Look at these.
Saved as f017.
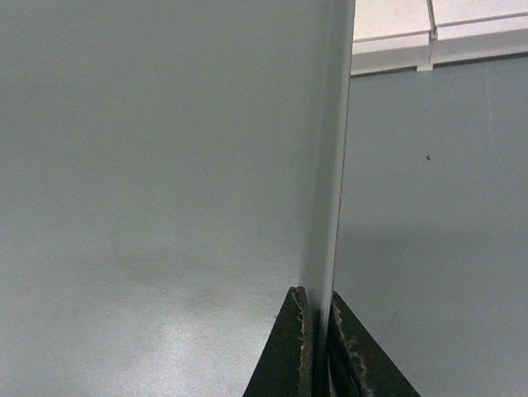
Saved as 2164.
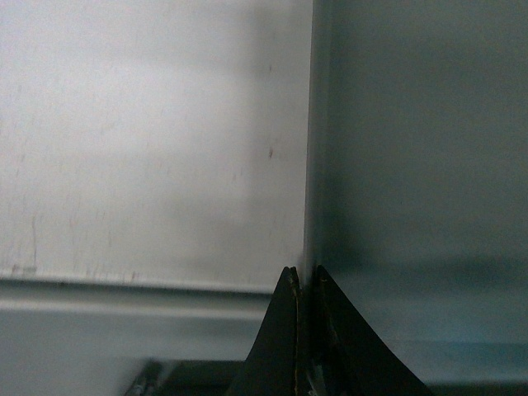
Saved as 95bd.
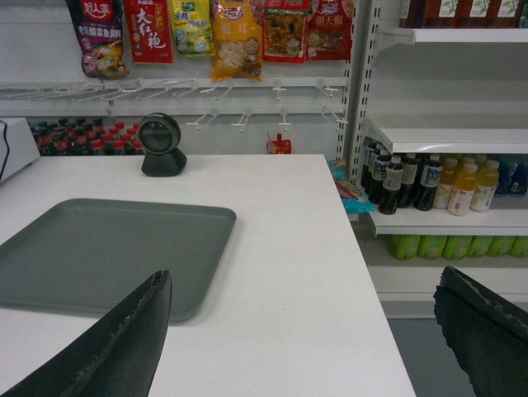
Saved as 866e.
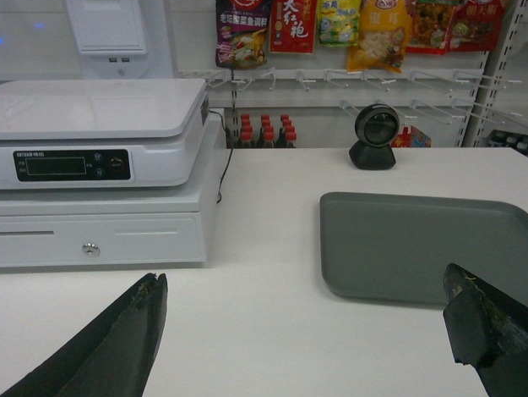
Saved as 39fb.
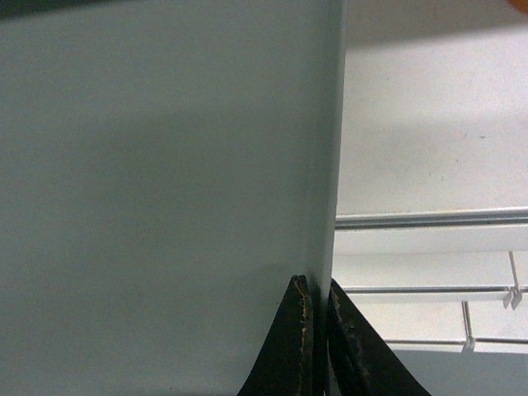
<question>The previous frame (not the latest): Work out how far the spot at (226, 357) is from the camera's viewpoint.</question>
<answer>34.8 cm</answer>
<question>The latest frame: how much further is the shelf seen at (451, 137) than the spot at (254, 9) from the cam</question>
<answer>9.3 cm</answer>
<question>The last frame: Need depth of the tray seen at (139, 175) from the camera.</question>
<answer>13.6 cm</answer>
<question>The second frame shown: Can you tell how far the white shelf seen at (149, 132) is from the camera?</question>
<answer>10.1 cm</answer>
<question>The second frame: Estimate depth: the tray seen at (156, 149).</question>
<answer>10.1 cm</answer>
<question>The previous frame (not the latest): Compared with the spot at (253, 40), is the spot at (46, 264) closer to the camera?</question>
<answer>yes</answer>
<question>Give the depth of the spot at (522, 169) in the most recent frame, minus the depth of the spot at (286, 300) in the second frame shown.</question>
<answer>15.0 cm</answer>
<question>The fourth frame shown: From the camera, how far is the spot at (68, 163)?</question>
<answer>38.8 cm</answer>
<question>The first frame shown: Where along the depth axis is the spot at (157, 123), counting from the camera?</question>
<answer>14.1 cm</answer>
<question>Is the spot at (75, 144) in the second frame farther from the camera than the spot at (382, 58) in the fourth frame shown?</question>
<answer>no</answer>
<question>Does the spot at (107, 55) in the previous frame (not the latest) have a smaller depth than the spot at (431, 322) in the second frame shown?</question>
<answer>no</answer>
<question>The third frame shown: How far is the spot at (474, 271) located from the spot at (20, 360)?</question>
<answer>143.3 cm</answer>
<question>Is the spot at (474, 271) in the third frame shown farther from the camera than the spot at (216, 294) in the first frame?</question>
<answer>yes</answer>
